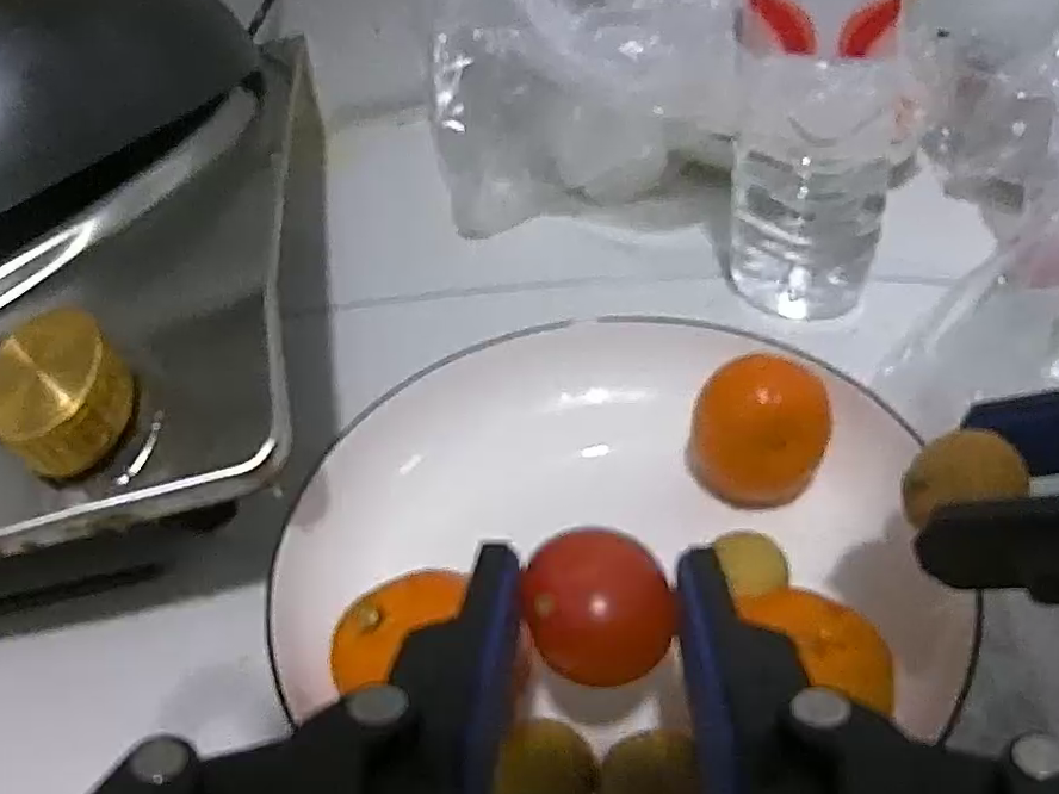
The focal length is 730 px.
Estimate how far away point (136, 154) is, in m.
0.25
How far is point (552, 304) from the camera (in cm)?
30.8
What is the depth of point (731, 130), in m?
0.31
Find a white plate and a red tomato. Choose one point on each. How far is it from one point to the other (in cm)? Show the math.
White plate: at (551, 394), depth ≈ 23.3 cm
Red tomato: at (599, 622), depth ≈ 10.9 cm
Difference across the image ≈ 3.7 cm
Depth difference = 23.3 - 10.9 = 12.4 cm
Distance = √(difference across the image² + depth difference²) = √(3.7² + 12.4²) = 12.9 cm
